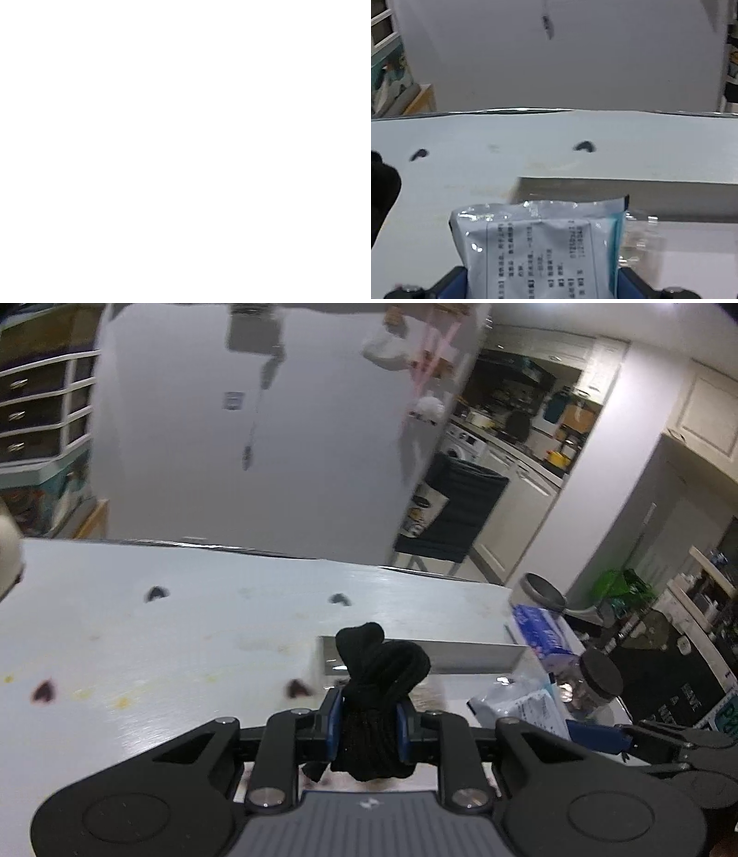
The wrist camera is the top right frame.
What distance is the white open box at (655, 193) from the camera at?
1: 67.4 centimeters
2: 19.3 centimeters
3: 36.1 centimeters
3
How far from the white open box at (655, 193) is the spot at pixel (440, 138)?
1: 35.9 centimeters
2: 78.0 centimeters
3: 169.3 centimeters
1
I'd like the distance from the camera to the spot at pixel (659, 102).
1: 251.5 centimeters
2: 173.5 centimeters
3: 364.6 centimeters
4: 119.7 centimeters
4
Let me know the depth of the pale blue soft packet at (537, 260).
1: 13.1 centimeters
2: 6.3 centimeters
1
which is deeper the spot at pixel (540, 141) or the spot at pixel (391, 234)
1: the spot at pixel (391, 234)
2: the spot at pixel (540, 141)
2
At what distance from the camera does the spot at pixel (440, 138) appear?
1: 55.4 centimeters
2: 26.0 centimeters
1
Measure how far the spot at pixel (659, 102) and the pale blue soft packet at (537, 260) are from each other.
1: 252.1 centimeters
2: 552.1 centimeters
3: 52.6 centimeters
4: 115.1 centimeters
4
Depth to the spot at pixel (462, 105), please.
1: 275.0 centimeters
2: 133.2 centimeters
2
